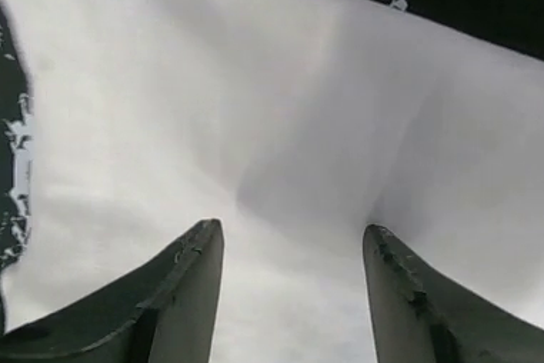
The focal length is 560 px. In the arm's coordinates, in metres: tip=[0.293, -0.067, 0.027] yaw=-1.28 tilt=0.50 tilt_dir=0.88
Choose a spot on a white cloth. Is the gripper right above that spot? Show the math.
White cloth: at (209, 85)
Going straight down, the gripper lands at: (301, 225)
Error right in the image: about -0.025 m
Error up in the image: about 0.038 m
Image right, in the arm's axes = (cos(yaw), sin(yaw)) = (cos(-1.28), sin(-1.28)) = (0.287, -0.958)
Image up, in the arm's axes = (-sin(yaw), cos(yaw)) = (0.958, 0.287)
Move = error right * image right + error up * image up = -0.025 * (0.287, -0.958) + 0.038 * (0.958, 0.287) = (0.029, 0.035) m
New position = tip + move = (0.293, -0.067) + (0.029, 0.035) = (0.322, -0.032) m
Length of the move = sqrt(0.029^2 + 0.035^2) = 0.045 m
Lined up (within 0.02 m)? 0.045 >= 0.02, so no
